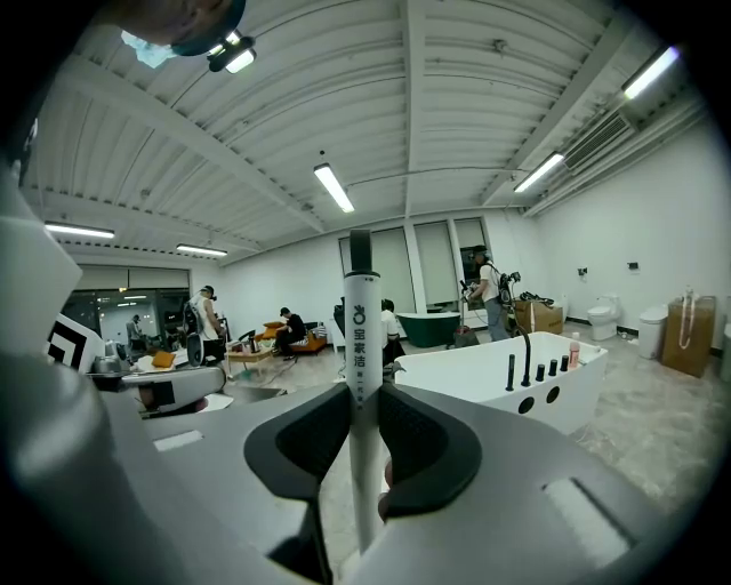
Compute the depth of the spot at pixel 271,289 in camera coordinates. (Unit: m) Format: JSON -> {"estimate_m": 3.99}
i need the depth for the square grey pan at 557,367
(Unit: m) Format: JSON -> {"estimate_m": null}
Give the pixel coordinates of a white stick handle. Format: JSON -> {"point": [360, 307]}
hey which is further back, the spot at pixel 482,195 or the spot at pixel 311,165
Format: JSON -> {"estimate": "spot at pixel 482,195"}
